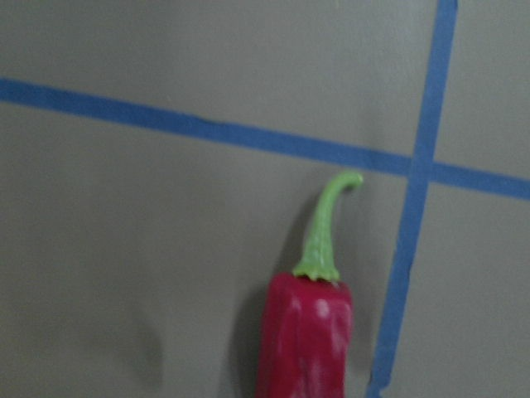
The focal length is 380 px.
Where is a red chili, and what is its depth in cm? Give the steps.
Position in the image: (308, 315)
Endpoints: (271, 281), (347, 289)
Size in pixels = sqrt((347 - 271)^2 + (289 - 281)^2) = 76 px
Actual size ≈ 2.8 cm
Distance = focal length * actual size / size in pixels = 380 * 2.8 / 76 = 14.0 cm
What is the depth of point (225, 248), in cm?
16.6
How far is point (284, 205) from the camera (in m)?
0.168
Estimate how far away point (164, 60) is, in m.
0.164
